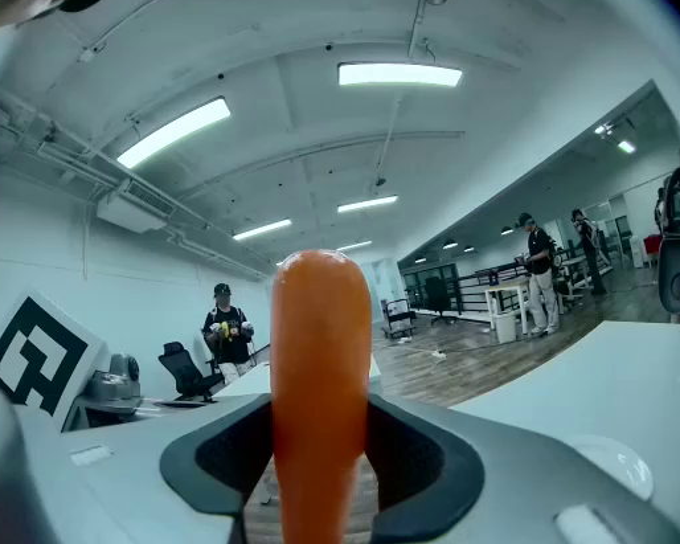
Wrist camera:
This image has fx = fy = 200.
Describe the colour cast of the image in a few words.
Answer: Cool, slightly greenish-blue tint
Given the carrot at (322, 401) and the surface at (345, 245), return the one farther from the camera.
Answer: surface at (345, 245)
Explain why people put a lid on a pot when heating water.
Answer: A lid traps heat and steam, so the water boils faster and uses less energy.
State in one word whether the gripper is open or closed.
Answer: Closed
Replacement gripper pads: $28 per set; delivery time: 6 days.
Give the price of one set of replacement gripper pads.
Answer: $28 per set
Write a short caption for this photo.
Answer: Gripper holding an orange object indoors
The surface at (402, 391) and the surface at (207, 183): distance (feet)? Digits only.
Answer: 11.7
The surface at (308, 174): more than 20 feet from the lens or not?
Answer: nope
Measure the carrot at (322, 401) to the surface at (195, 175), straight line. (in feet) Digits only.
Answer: 10.6
